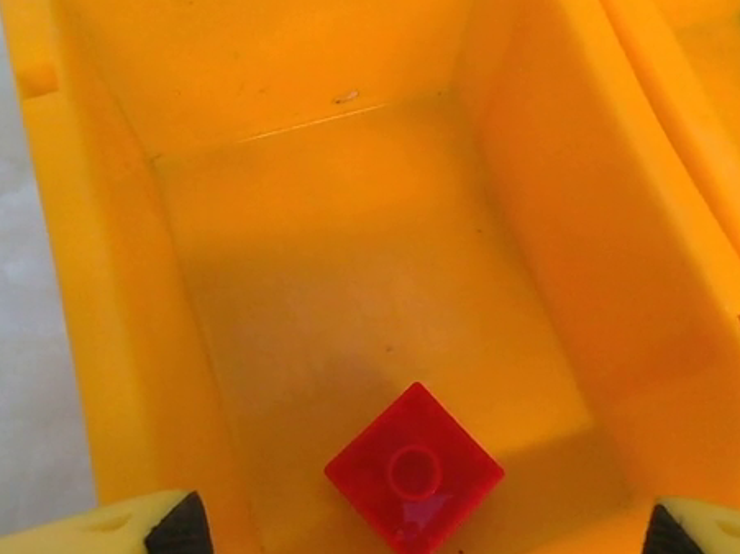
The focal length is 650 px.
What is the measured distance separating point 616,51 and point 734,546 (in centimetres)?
10.6

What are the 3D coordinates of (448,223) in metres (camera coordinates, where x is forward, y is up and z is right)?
(0.203, 0.017, 0.025)

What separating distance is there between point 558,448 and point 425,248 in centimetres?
7.1

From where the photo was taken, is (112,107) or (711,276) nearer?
(711,276)

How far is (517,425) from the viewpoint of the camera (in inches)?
7.21

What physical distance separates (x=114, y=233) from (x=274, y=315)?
69mm

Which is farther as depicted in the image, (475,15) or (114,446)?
(475,15)

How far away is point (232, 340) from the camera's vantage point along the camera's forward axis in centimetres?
18.9

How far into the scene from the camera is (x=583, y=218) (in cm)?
16.0

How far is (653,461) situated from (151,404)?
0.408 feet

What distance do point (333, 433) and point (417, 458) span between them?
3.1 centimetres

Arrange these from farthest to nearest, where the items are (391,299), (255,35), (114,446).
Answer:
(391,299), (255,35), (114,446)

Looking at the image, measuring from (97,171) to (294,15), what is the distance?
6.6 centimetres

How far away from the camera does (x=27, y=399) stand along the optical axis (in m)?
0.18

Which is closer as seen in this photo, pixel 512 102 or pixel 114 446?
pixel 114 446

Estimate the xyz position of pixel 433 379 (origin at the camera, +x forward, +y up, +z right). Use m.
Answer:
(0.187, -0.030, 0.019)

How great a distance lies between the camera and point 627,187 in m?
0.14

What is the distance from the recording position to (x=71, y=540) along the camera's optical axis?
7.7 centimetres

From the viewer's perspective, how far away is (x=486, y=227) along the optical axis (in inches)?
8.00

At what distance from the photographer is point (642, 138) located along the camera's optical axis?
5.20 inches

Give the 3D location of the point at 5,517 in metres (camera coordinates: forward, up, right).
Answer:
(0.172, -0.062, -0.094)

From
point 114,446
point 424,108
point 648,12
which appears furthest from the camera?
point 424,108

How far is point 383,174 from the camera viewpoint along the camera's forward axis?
0.683ft
